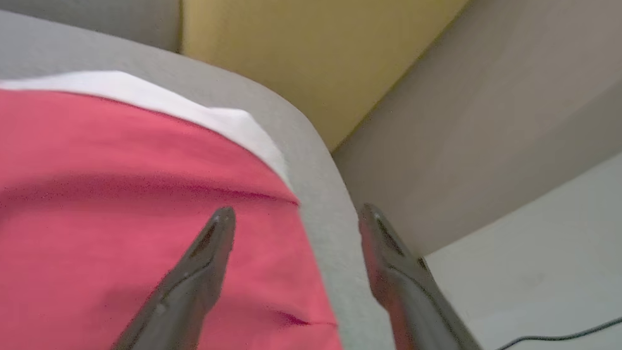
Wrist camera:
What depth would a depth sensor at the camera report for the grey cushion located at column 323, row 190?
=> approximately 254 millimeters
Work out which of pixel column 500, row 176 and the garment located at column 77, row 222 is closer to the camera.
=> the garment located at column 77, row 222
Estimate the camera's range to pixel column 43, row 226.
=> approximately 124 millimeters
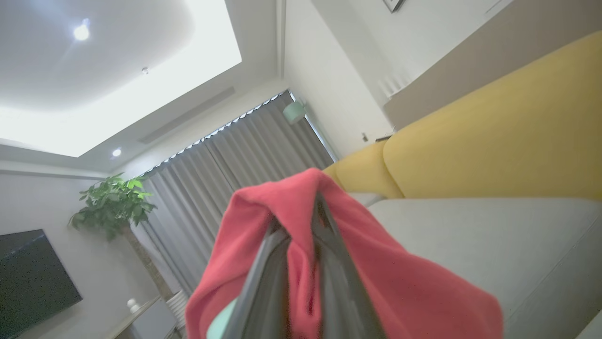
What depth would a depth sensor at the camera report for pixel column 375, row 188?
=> approximately 1856 millimeters
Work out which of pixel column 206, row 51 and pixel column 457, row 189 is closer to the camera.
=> pixel column 457, row 189
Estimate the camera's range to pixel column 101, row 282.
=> approximately 2211 millimeters
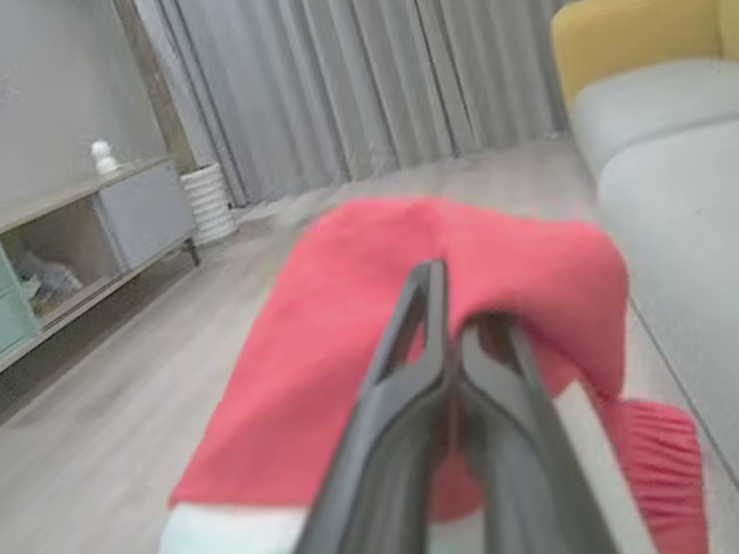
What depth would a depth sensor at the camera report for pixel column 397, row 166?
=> approximately 3667 millimeters
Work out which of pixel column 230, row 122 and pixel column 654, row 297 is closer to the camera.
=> pixel column 654, row 297
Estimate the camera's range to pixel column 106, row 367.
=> approximately 2124 millimeters
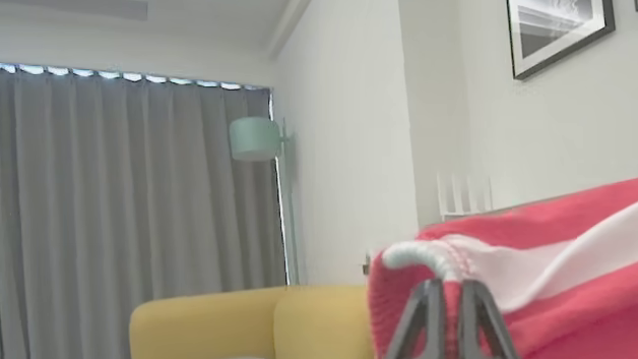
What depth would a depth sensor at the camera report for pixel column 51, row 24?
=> approximately 3430 millimeters
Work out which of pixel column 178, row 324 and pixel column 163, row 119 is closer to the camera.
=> pixel column 178, row 324
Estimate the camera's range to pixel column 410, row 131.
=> approximately 1868 millimeters
